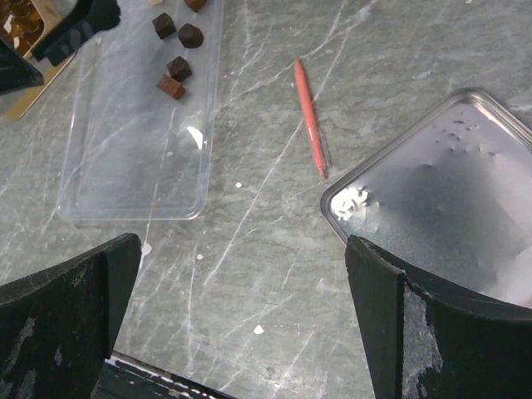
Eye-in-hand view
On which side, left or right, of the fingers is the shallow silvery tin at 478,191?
Relative to my fingers, the shallow silvery tin at 478,191 is on my right.
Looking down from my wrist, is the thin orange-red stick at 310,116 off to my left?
nope
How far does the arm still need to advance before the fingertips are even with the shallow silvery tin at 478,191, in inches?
Along where the gripper points, the separation between its tips and the shallow silvery tin at 478,191 is 5.1 in.
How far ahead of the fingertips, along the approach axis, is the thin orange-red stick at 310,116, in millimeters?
Along the gripper's pointing direction, the thin orange-red stick at 310,116 lies ahead of the fingertips by 237 mm.
